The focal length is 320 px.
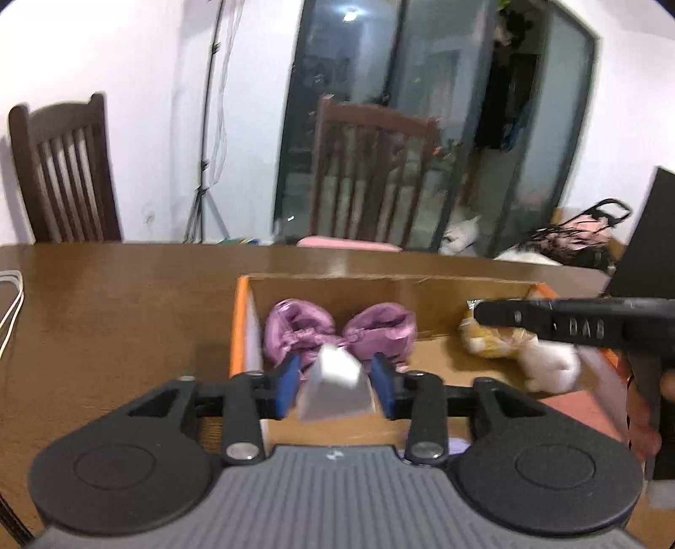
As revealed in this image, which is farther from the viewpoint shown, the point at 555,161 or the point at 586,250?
the point at 555,161

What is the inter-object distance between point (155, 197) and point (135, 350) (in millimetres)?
1333

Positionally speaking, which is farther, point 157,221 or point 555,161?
point 555,161

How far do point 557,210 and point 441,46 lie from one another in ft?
5.231

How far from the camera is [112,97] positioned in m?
0.663

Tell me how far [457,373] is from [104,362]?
318mm

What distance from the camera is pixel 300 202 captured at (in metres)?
1.873

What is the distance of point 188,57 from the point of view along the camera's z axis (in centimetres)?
113.5

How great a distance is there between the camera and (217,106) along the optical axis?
51.64 inches

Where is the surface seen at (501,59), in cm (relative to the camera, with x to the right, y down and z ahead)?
(148.4, -200.3, 202.1)

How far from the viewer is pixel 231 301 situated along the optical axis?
0.313m

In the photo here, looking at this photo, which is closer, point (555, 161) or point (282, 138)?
point (282, 138)

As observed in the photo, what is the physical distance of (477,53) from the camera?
1.477 meters

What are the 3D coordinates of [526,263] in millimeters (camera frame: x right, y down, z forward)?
(380, -37, 551)

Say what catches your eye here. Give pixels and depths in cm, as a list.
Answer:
- pale grey-white wedge-shaped block (336, 387): 13.5 cm
- open box (382, 287): 27.1 cm
- brown wooden table (118, 321): 25.2 cm

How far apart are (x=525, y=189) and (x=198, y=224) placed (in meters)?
2.301

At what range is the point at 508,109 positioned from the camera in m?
2.237

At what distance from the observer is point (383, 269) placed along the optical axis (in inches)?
16.63
